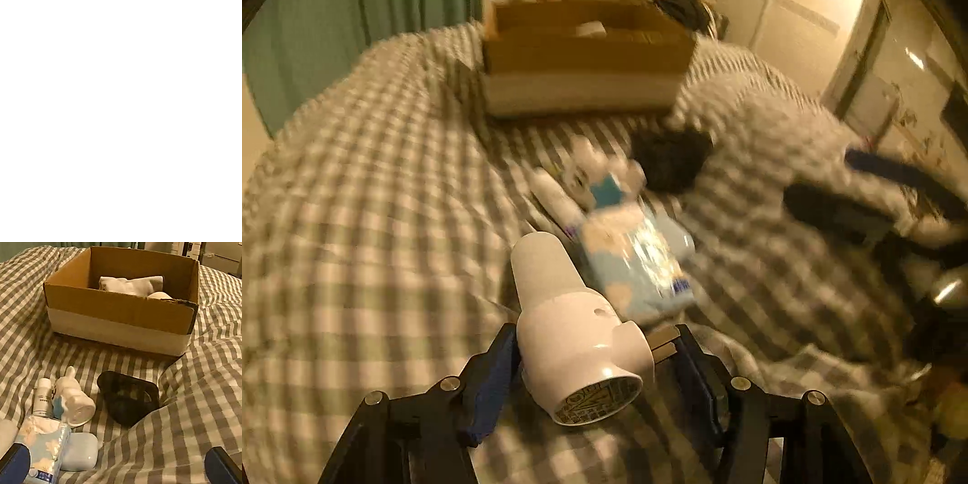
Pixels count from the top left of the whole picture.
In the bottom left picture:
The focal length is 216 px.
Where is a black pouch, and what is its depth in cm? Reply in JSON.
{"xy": [129, 400], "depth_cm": 24.2}
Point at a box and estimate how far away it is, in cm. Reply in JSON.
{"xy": [122, 301], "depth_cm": 25.6}
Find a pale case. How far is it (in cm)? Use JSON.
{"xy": [80, 456], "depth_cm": 21.5}
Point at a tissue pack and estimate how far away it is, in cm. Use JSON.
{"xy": [45, 450], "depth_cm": 19.2}
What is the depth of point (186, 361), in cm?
30.4
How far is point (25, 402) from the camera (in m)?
0.26
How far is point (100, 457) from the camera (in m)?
0.22
